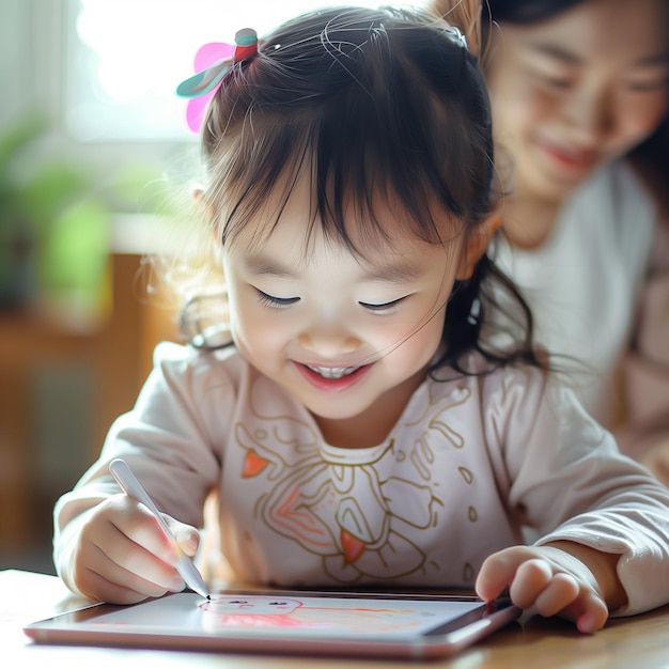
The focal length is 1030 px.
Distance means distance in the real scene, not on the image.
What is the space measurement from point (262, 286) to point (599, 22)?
0.80 meters

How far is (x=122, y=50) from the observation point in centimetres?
241

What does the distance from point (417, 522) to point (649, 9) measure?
873mm

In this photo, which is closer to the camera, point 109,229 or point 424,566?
point 424,566

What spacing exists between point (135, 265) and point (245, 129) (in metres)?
1.02

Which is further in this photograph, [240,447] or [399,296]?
[240,447]

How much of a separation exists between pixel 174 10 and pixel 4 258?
70cm

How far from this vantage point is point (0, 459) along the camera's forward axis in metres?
2.29

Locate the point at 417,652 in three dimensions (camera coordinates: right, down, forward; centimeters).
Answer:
(4, 15, 47)

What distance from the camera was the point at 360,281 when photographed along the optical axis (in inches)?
27.2

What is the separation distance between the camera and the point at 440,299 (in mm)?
751

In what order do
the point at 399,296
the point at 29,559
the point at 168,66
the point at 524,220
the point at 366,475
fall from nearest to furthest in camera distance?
the point at 399,296, the point at 366,475, the point at 524,220, the point at 29,559, the point at 168,66

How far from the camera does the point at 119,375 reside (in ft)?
5.80

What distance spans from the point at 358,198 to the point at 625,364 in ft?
2.88

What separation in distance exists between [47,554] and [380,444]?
1.38 m

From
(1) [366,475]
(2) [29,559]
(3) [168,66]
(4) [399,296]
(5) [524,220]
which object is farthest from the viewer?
(3) [168,66]

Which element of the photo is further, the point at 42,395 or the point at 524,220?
the point at 42,395

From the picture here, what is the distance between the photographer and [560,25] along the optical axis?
131 cm

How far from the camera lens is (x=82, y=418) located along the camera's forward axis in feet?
8.05

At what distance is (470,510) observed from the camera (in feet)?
2.71

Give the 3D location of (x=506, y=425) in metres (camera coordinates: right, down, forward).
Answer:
(0.14, 0.07, 0.82)

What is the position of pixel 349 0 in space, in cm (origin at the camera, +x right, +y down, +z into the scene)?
(2, -36, 109)

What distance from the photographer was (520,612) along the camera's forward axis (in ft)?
1.95
